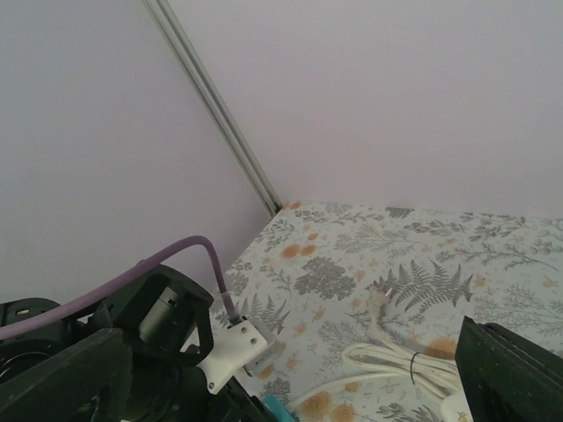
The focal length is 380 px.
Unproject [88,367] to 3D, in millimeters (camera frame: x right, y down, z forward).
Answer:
(-41, 33, 81)

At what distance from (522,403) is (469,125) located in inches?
20.37

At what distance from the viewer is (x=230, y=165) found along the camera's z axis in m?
0.861

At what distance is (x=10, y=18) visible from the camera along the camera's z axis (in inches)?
22.27

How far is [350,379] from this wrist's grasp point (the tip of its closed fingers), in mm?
423

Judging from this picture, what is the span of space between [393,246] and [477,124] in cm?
23.4

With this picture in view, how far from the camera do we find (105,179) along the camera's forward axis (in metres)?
0.673

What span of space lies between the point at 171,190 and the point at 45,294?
0.919 feet

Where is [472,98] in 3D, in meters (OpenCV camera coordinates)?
(0.254, -0.149, 0.491)

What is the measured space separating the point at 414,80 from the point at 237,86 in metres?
0.366

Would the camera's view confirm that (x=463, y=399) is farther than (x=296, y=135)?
No

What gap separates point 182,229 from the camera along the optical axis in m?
0.787

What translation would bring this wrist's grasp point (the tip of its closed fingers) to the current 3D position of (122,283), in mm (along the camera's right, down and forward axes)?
(-134, 24, 214)

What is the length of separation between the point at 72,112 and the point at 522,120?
0.673 metres

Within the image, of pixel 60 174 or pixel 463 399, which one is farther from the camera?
pixel 60 174

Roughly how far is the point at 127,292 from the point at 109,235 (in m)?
0.426

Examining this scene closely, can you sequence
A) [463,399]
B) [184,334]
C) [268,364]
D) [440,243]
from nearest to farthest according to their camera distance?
[463,399]
[184,334]
[268,364]
[440,243]

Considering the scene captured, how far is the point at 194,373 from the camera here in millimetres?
348

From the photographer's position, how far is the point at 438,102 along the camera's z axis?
0.524 m

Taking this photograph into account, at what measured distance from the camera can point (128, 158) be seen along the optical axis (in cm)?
70.0

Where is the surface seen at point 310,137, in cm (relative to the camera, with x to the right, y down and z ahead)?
(5.7, -14.2, 72.9)

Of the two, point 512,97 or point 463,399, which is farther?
point 512,97

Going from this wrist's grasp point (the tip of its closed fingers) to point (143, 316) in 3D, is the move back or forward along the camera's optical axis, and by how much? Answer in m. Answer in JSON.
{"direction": "forward", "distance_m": 0.202}

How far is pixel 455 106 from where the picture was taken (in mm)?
513

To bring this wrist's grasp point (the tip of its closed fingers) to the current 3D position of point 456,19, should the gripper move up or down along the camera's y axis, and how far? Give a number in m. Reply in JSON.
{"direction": "up", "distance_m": 0.262}

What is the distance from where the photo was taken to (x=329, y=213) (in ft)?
2.621

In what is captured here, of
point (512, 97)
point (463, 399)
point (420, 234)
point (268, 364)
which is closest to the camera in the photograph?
point (463, 399)
